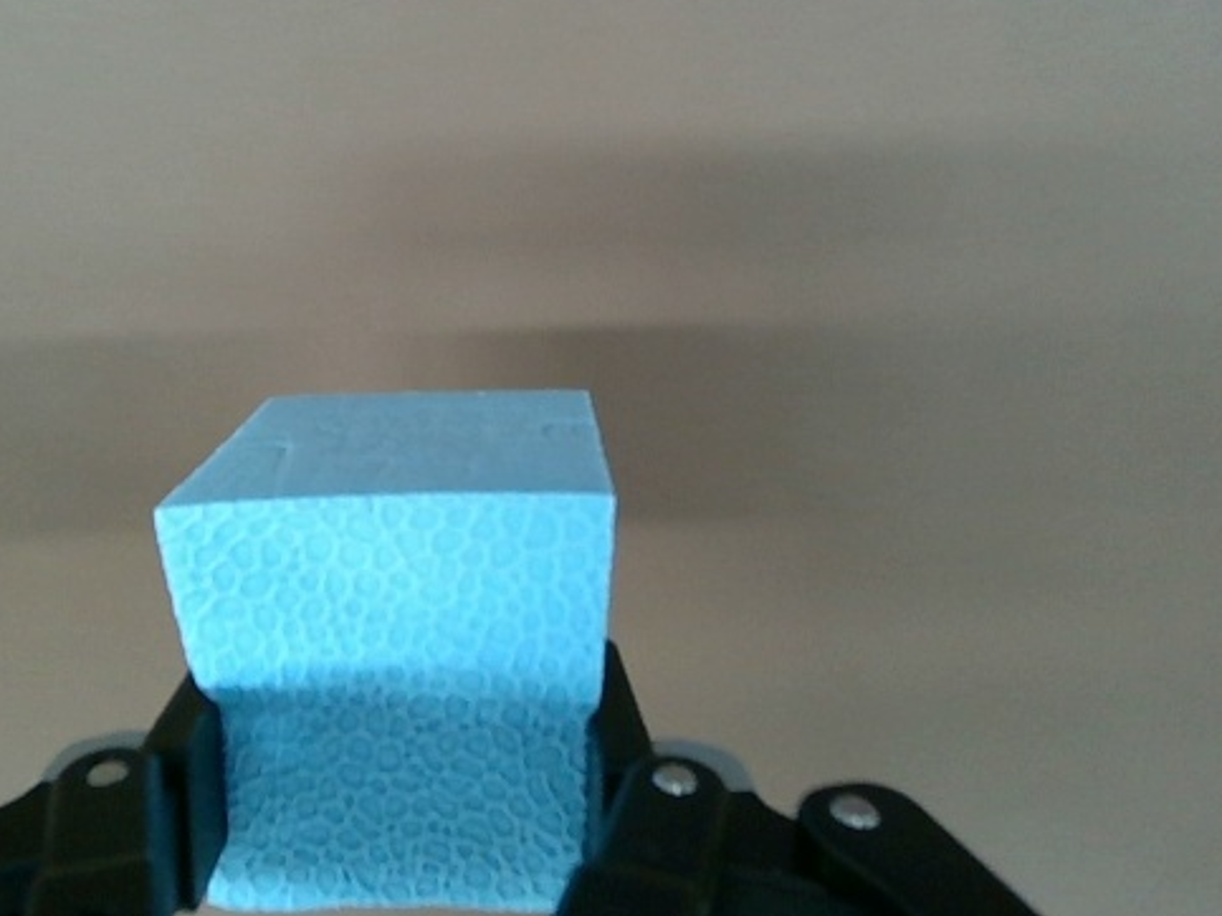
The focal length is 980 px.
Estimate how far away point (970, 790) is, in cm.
36.3
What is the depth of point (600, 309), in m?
0.302
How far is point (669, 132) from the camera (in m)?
0.287
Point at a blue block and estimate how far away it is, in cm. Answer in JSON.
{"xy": [390, 560], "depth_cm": 12.2}
